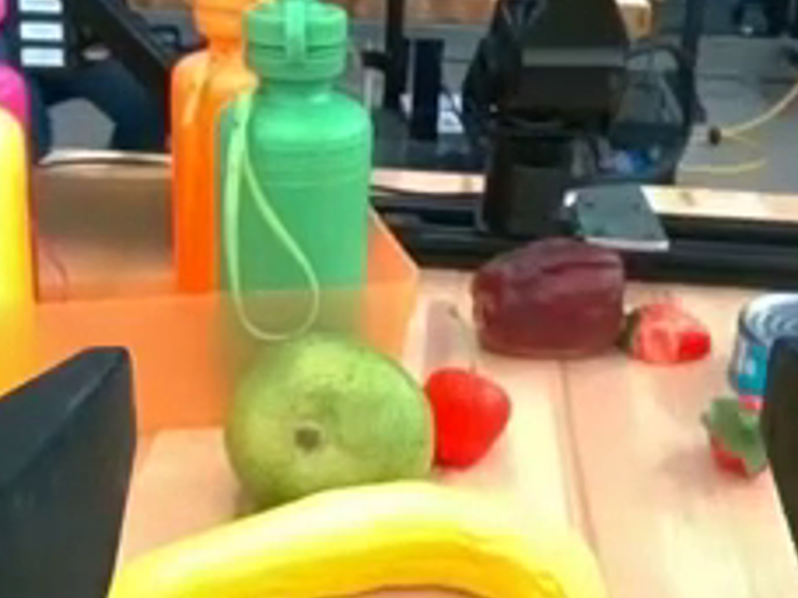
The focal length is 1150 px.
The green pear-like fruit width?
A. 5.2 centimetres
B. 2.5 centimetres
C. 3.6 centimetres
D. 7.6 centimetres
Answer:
D
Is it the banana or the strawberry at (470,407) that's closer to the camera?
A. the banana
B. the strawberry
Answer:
A
